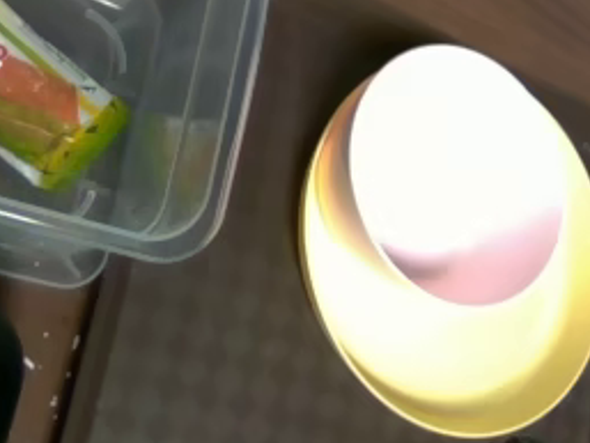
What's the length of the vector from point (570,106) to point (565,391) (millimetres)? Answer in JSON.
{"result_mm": 161}

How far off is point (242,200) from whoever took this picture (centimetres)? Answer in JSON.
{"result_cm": 34.7}

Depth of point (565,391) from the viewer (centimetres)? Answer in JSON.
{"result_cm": 39.9}

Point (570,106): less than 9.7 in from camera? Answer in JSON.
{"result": false}

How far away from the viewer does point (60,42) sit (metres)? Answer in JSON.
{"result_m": 0.309}

